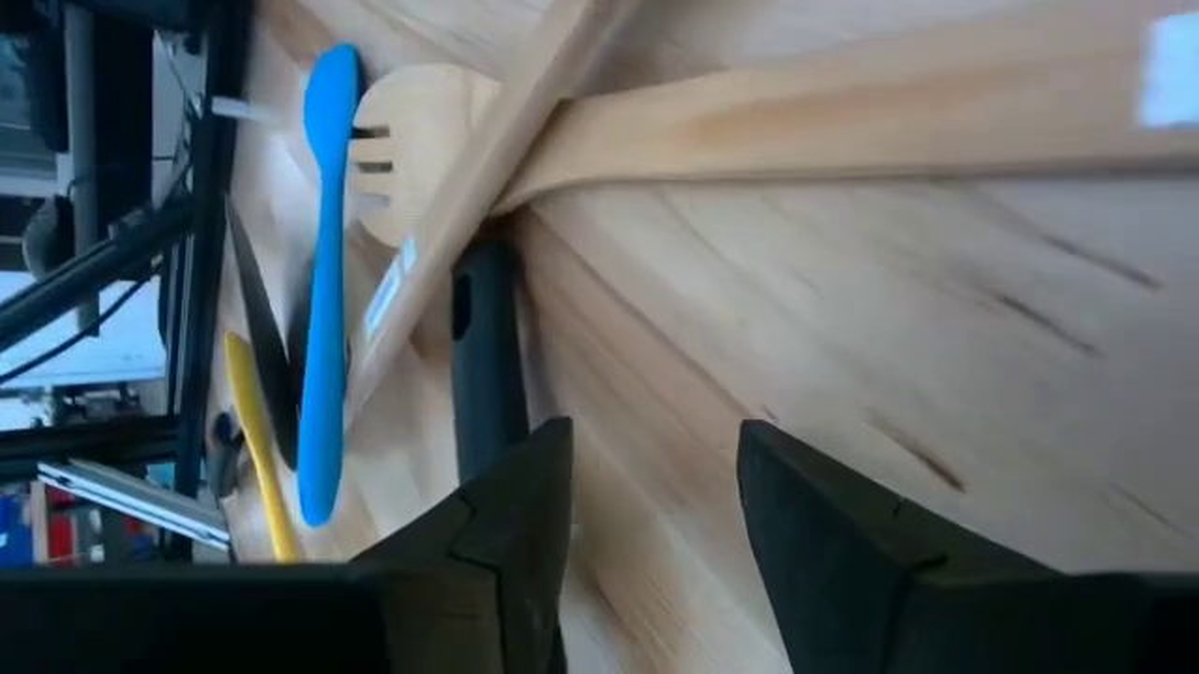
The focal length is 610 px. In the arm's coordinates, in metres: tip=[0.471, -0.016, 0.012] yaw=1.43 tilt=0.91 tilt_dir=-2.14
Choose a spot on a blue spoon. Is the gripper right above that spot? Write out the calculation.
Blue spoon: at (330, 96)
Spot straight below the gripper: (727, 429)
Offset right in the image ≈ -0.188 m
Offset up in the image ≈ 0.114 m
Image right, in the arm's axes = (cos(yaw), sin(yaw)) = (cos(1.43), sin(1.43)) = (0.140, 0.990)
Image up, in the arm's axes = (-sin(yaw), cos(yaw)) = (-0.990, 0.140)
Move = offset right × image right + offset up × image up = -0.188 × (0.140, 0.990) + 0.114 × (-0.990, 0.140) = (-0.139, -0.170) m
Goal = tip + move = (0.471, -0.016) + (-0.139, -0.170) = (0.332, -0.186) m
Length of the move = √((-0.139)² + (-0.170)²) = 0.220 m
Lined up (within 0.02 m)? 0.220 ≥ 0.02, so no
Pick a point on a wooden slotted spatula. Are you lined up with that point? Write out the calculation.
Wooden slotted spatula: at (1035, 87)
Spot straight below the gripper: (727, 429)
Offset right in the image ≈ 0.052 m
Offset up in the image ≈ 0.052 m
Image right, in the arm's axes = (cos(yaw), sin(yaw)) = (cos(1.43), sin(1.43)) = (0.140, 0.990)
Image up, in the arm's axes = (-sin(yaw), cos(yaw)) = (-0.990, 0.140)
Move = offset right × image right + offset up × image up = 0.052 × (0.140, 0.990) + 0.052 × (-0.990, 0.140) = (-0.044, 0.059) m
Goal = tip + move = (0.471, -0.016) + (-0.044, 0.059) = (0.427, 0.043) m
Length of the move = √((-0.044)² + 0.059²) = 0.074 m
Lined up (within 0.02 m)? 0.074 ≥ 0.02, so no
